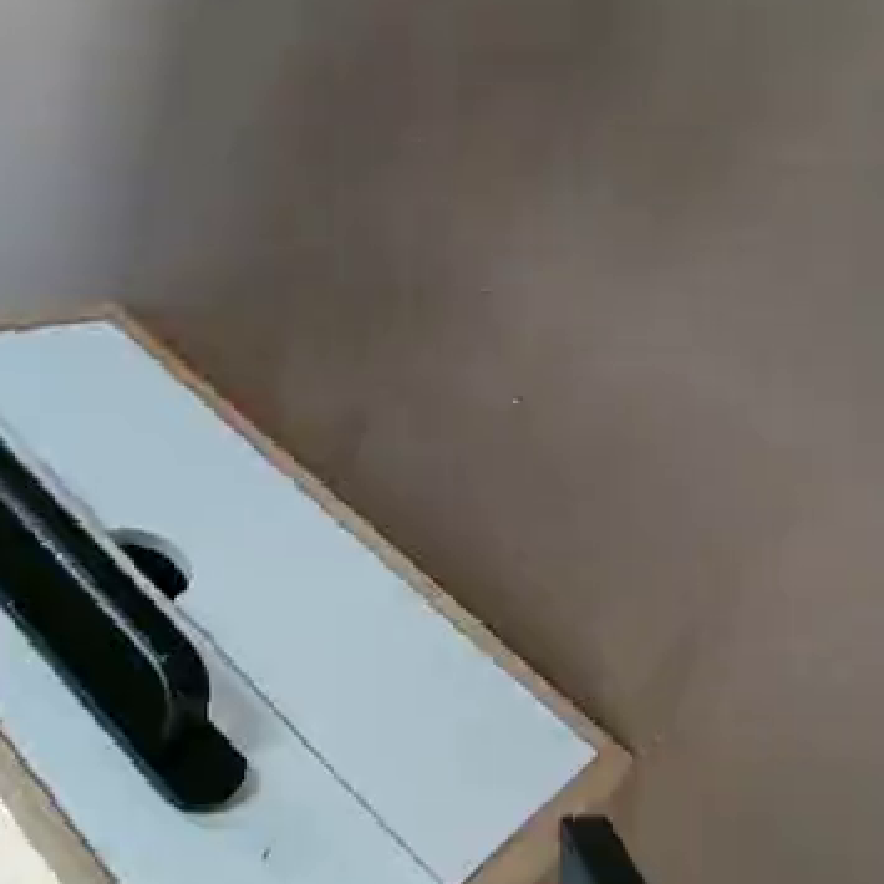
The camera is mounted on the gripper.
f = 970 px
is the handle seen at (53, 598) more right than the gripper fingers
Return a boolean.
false
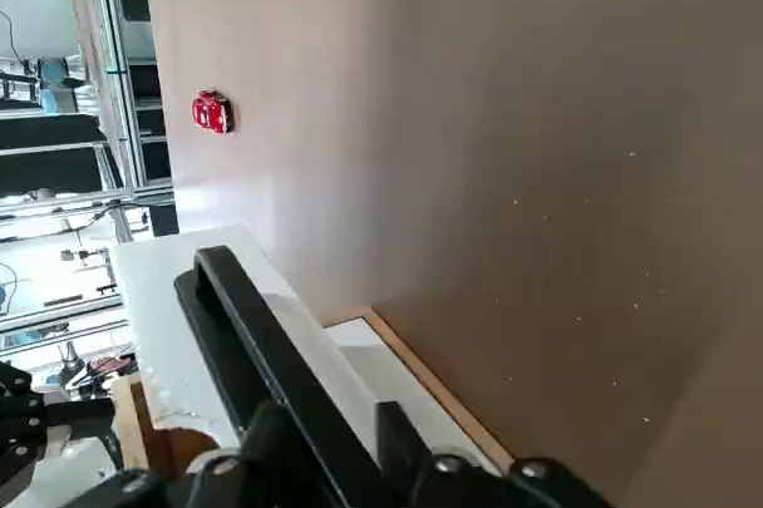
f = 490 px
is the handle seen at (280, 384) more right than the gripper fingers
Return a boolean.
false
